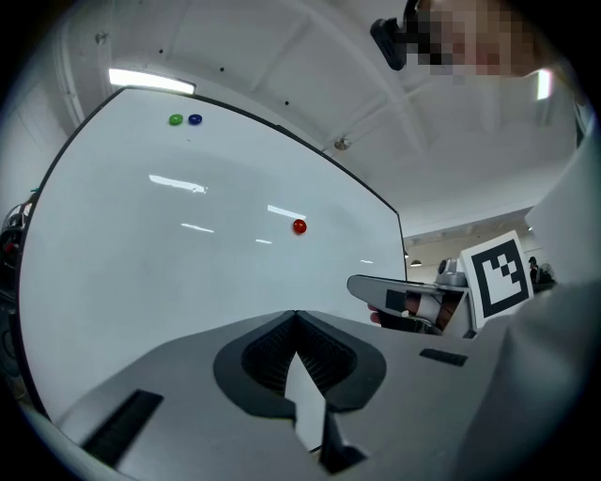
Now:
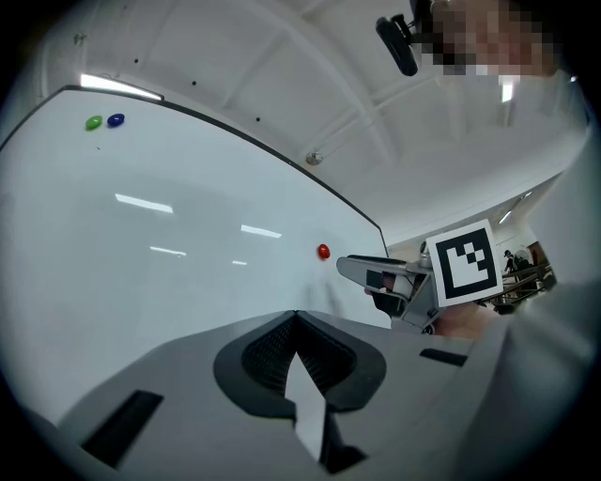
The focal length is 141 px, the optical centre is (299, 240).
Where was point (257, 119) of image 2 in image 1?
[286, 103]
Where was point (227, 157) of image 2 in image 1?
[281, 152]
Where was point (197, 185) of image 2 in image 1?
[266, 172]
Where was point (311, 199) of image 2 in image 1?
[338, 185]
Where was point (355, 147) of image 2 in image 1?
[384, 134]
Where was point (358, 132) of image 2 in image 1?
[387, 120]
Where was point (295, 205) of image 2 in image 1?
[326, 189]
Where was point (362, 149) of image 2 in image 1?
[392, 136]
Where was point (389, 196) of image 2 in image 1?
[416, 187]
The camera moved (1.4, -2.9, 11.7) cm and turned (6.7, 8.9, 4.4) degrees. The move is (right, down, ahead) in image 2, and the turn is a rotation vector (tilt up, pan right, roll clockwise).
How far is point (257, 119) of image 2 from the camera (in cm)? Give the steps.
Match in image 1: (286, 103)
Lens distortion: too large to triangulate
Depth by eye ≈ 168.1 cm
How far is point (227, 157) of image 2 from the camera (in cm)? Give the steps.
Match in image 1: (281, 152)
Lens distortion: too large to triangulate
Depth by eye ≈ 20.0 cm
